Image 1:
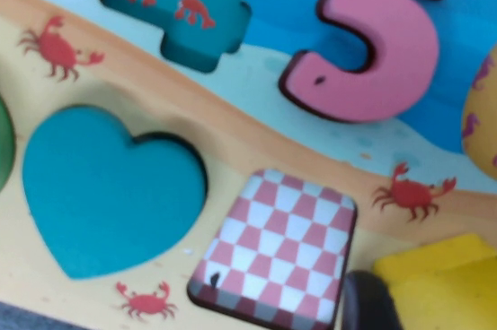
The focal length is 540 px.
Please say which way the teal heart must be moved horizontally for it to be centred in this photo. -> Right
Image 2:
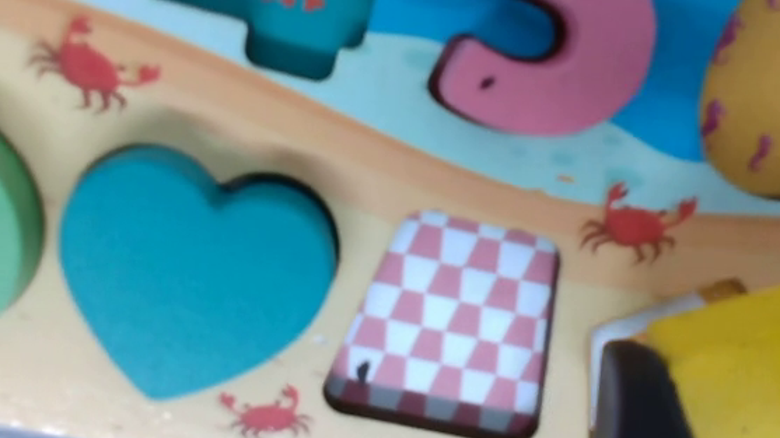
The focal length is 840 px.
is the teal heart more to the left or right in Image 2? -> Left
